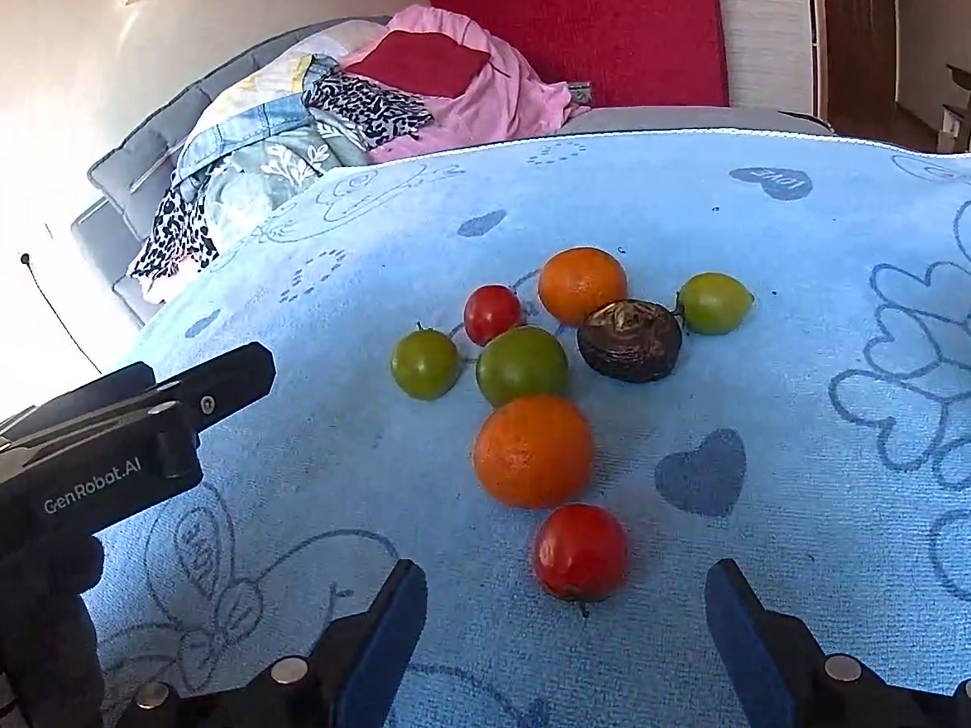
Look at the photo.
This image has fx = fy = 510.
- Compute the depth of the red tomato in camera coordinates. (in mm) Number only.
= 133
